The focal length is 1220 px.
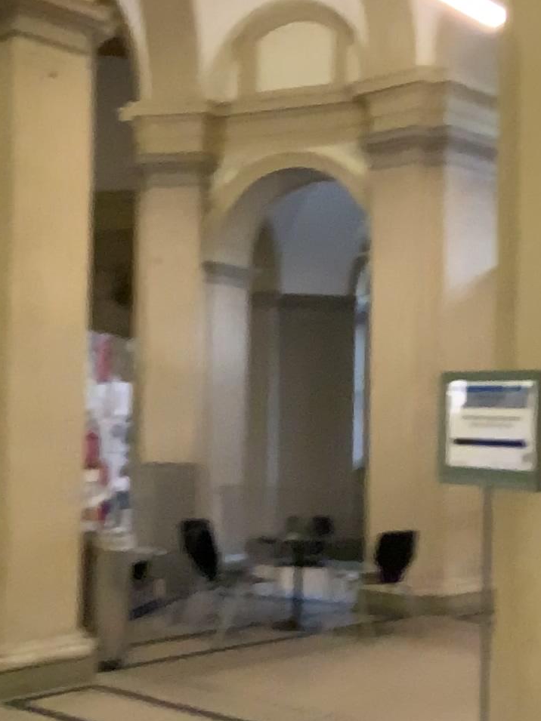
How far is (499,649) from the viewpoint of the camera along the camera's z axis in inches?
185

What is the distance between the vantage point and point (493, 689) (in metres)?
4.69

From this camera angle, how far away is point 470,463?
4.14 metres

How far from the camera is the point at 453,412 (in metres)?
4.21

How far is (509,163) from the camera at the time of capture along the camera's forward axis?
472 cm
